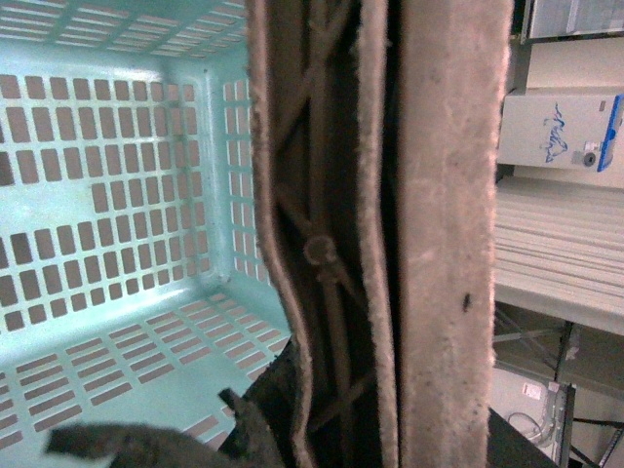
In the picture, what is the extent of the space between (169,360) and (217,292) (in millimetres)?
93

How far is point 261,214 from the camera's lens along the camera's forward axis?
8.0 centimetres

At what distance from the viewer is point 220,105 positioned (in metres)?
0.32

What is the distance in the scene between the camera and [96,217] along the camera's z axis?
0.29 metres

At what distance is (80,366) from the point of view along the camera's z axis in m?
0.28

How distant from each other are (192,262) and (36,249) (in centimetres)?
11.7

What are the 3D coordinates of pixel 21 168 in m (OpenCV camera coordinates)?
(-0.190, -0.047, 0.252)

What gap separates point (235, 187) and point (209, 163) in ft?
0.10

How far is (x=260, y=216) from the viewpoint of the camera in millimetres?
80

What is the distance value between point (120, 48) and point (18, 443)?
253 millimetres

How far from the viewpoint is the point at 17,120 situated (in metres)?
0.24

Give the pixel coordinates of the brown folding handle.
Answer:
(444, 196)

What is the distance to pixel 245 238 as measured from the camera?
0.34 metres

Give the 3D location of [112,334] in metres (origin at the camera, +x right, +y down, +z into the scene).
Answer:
(-0.159, 0.076, 0.308)

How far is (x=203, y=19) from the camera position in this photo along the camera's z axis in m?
0.22
